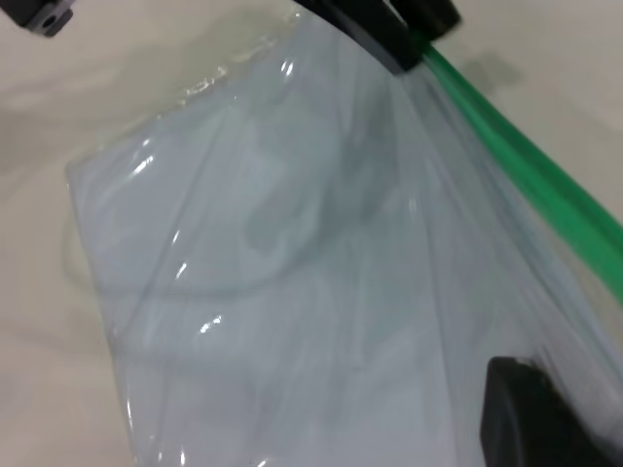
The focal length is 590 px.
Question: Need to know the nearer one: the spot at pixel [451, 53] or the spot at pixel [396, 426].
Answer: The spot at pixel [396, 426]

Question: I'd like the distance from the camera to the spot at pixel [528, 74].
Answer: About 27.3 cm

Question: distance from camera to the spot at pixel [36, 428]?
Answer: About 28.0 cm

